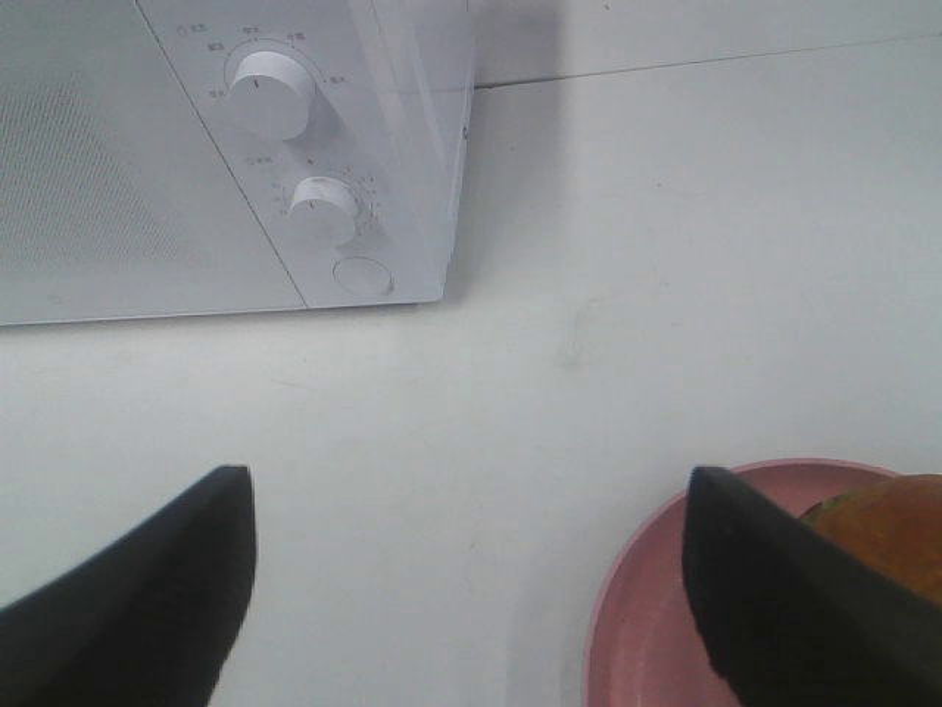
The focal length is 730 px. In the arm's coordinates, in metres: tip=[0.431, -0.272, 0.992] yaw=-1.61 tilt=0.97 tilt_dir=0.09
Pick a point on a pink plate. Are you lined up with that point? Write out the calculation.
Pink plate: at (642, 617)
Spot straight below the gripper: below the image
Offset right in the image: about 0.039 m
Offset up in the image: about 0.040 m
Image right, in the arm's axes = (cos(yaw), sin(yaw)) = (cos(-1.61), sin(-1.61)) = (-0.039, -0.999)
Image up, in the arm's axes = (-sin(yaw), cos(yaw)) = (0.999, -0.039)
Move = offset right * image right + offset up * image up = 0.039 * (-0.039, -0.999) + 0.040 * (0.999, -0.039) = (0.038, -0.041) m
Goal = tip + move = (0.431, -0.272) + (0.038, -0.041) = (0.469, -0.313) m
Length of the move = sqrt(0.038^2 + (-0.041)^2) = 0.056 m
Lined up (within 0.02 m)? 0.056 >= 0.02, so no
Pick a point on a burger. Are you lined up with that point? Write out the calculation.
Burger: at (883, 530)
Spot straight below the gripper: below the image
Offset right in the image: about 0.122 m
Offset up in the image: about 0.045 m
Image right, in the arm's axes = (cos(yaw), sin(yaw)) = (cos(-1.61), sin(-1.61)) = (-0.039, -0.999)
Image up, in the arm's axes = (-sin(yaw), cos(yaw)) = (0.999, -0.039)
Move = offset right * image right + offset up * image up = 0.122 * (-0.039, -0.999) + 0.045 * (0.999, -0.039) = (0.040, -0.124) m
Goal = tip + move = (0.431, -0.272) + (0.040, -0.124) = (0.471, -0.396) m
Length of the move = sqrt(0.040^2 + (-0.124)^2) = 0.130 m
Lined up (within 0.02 m)? 0.130 >= 0.02, so no
